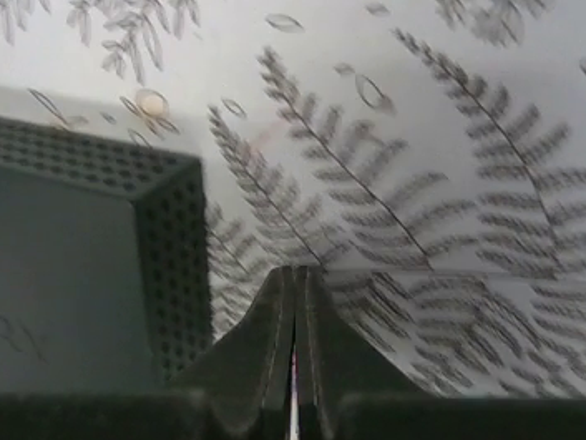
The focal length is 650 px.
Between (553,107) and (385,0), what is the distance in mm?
35

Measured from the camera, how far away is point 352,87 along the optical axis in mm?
127

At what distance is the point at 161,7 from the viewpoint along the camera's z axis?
13.8 cm

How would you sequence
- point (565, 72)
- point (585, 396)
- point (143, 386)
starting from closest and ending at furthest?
point (565, 72), point (585, 396), point (143, 386)

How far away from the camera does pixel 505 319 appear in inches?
5.30

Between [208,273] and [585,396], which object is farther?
[208,273]

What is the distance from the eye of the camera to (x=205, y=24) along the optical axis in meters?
0.135

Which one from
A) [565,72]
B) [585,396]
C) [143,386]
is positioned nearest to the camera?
[565,72]

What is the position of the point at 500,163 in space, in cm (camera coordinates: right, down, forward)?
(3.9, -1.1, 12.1)

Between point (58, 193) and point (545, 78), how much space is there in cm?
10.0

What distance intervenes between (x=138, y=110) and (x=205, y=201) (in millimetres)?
26

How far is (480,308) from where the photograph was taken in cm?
13.6

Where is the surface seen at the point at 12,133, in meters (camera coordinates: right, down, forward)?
(-0.070, -0.022, 0.162)

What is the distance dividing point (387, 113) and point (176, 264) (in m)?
0.059

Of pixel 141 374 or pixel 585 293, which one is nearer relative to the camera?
pixel 585 293

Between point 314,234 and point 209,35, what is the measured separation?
49 millimetres

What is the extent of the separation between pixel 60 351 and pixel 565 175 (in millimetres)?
124

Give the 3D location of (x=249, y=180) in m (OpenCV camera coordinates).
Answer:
(-0.010, -0.009, 0.148)

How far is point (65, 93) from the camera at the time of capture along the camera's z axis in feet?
0.528

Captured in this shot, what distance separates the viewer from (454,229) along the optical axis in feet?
0.430

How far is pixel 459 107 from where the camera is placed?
4.71 inches

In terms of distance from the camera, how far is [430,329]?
144 mm
